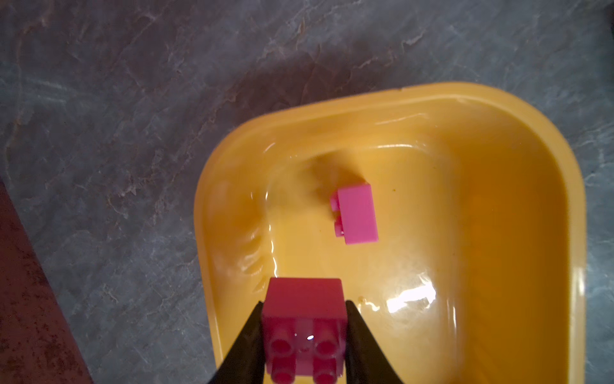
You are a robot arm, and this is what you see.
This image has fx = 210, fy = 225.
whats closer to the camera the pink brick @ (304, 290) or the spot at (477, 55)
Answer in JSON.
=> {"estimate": "pink brick @ (304, 290)"}
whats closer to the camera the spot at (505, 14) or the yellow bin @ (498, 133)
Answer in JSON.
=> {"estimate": "yellow bin @ (498, 133)"}
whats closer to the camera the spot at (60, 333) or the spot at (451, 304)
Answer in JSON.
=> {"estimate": "spot at (451, 304)"}
